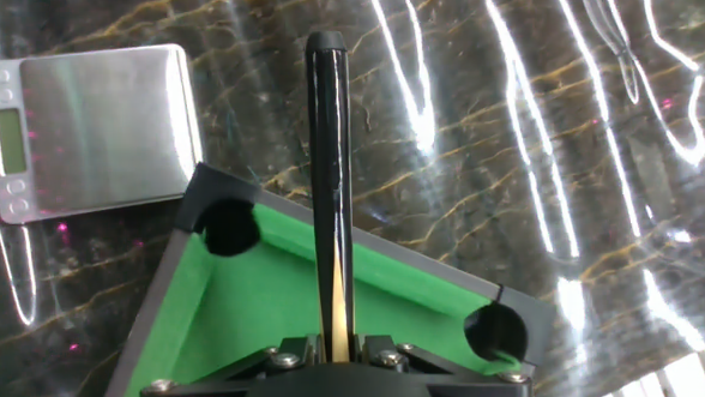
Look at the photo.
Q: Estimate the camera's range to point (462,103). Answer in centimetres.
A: Depth: 40.8 centimetres.
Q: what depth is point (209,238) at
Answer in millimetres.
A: Looks like 310 millimetres.
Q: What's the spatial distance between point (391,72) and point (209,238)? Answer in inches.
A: Estimated: 7.2 inches.
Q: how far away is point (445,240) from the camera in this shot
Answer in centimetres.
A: 40.0 centimetres from the camera.
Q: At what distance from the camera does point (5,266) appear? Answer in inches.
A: It's 13.7 inches away.
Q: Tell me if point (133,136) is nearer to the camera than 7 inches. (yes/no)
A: No.
